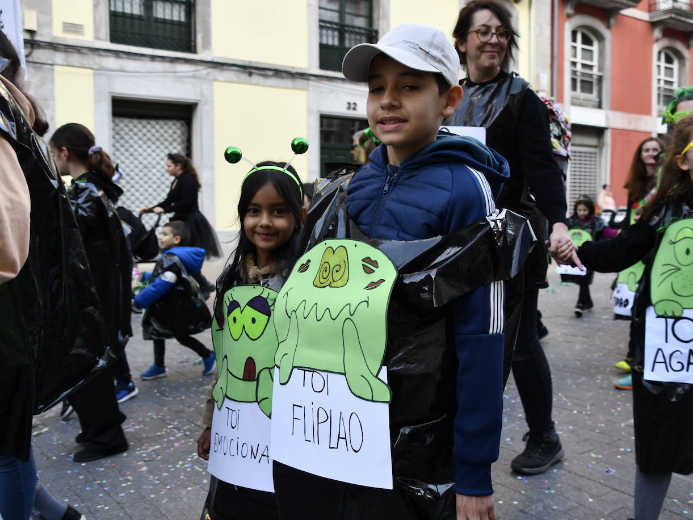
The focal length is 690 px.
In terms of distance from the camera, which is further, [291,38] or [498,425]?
[291,38]

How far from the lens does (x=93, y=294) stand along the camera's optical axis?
2591 millimetres

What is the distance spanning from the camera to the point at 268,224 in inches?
93.4

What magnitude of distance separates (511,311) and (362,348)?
1.47ft

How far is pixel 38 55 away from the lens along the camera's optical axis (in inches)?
465

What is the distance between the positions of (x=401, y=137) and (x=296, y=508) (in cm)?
98

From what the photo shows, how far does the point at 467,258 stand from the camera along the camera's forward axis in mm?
1609

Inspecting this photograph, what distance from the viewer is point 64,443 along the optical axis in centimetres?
405

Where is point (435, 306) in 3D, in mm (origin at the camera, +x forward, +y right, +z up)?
(1569, 202, -105)

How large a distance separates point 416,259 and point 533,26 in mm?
19207

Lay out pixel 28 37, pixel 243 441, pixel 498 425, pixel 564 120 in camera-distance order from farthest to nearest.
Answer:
pixel 28 37
pixel 564 120
pixel 243 441
pixel 498 425

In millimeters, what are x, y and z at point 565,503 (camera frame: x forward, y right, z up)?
(3081, 977, -1087)

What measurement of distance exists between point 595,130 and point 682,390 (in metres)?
20.8

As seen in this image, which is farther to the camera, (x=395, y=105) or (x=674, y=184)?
(x=674, y=184)

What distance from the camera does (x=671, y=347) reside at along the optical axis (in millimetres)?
2461

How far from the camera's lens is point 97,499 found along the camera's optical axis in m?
3.25

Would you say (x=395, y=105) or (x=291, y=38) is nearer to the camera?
(x=395, y=105)

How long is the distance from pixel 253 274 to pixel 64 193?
0.70 meters

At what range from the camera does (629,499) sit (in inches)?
124

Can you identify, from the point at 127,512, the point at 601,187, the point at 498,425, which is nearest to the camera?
the point at 498,425

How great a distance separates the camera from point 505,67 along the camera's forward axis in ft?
11.0

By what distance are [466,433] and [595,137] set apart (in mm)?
21808

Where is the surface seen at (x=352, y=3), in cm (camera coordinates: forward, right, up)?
(1602, 15, 591)
